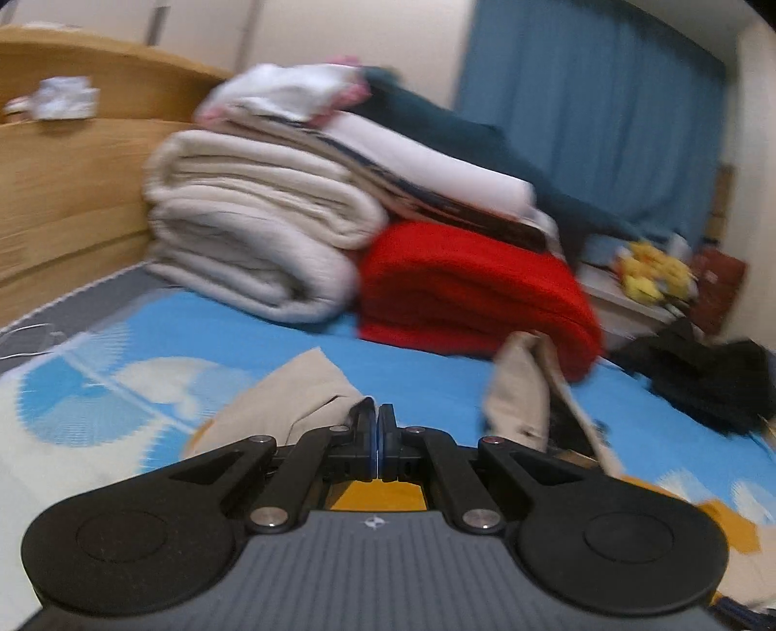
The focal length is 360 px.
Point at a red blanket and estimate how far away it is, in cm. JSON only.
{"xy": [445, 290], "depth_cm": 69.2}
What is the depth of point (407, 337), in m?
0.767
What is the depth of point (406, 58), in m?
0.990
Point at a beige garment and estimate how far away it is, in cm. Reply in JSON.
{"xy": [526, 375], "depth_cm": 58.4}
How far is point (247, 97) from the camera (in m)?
0.685
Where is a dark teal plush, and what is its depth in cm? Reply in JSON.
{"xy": [392, 106], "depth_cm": 78.6}
